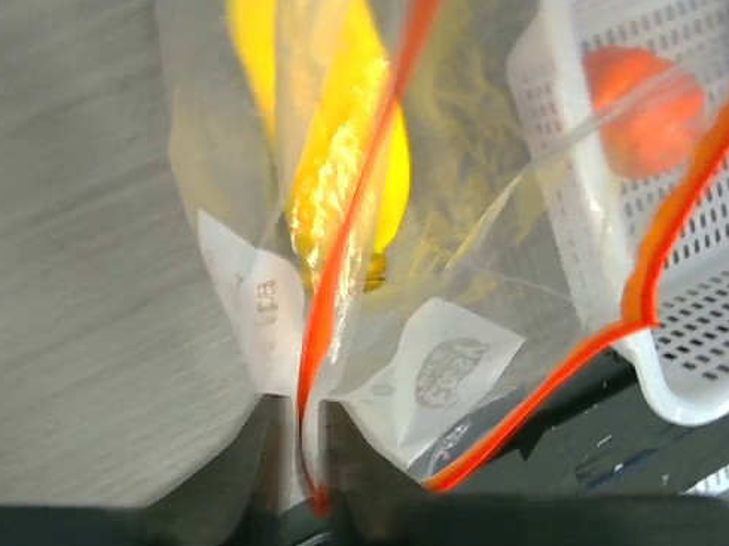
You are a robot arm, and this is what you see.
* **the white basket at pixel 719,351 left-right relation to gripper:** right
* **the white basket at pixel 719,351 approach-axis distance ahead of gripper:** 13.2cm
